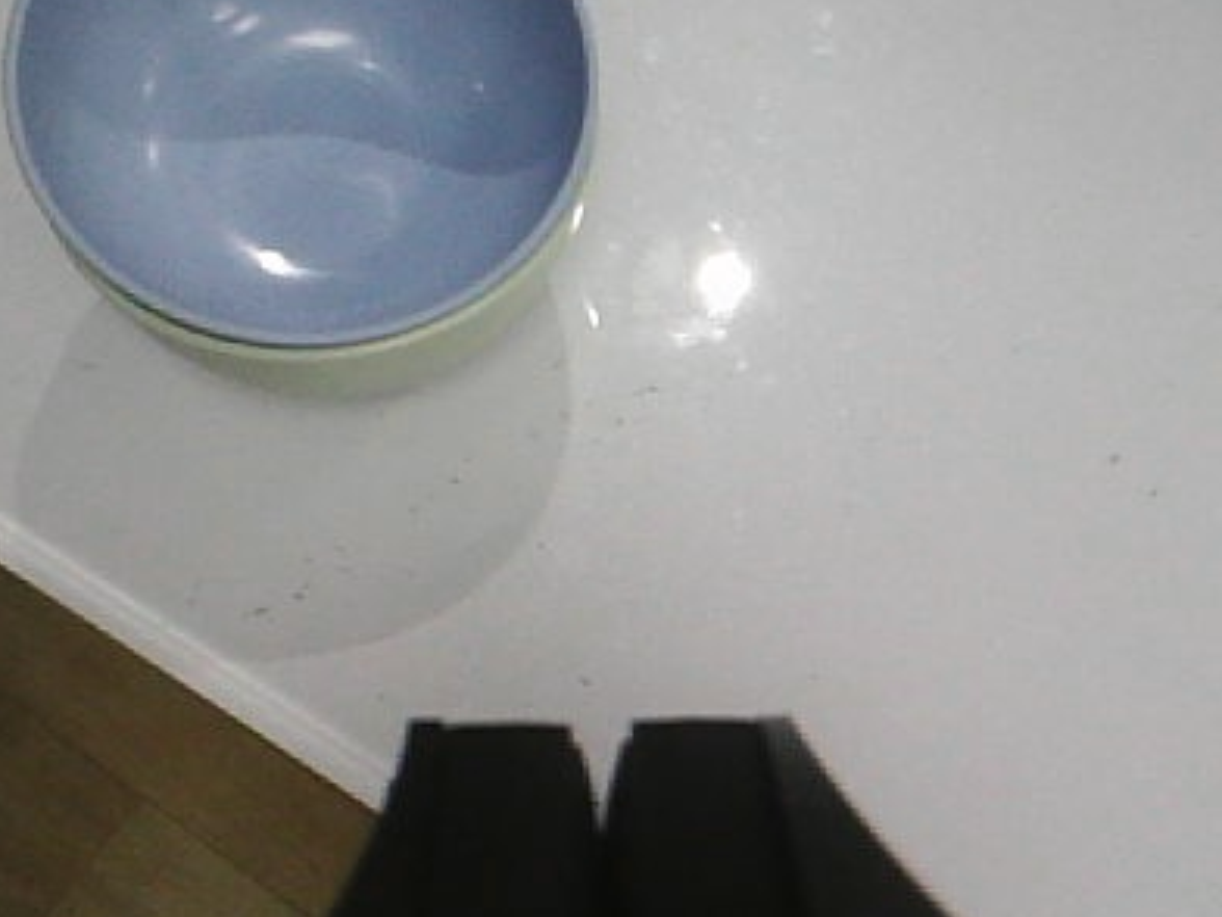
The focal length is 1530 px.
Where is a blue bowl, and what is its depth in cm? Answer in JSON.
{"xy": [303, 51], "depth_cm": 42.1}
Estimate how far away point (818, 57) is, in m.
0.456
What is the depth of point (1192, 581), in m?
0.377
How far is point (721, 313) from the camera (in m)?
0.414
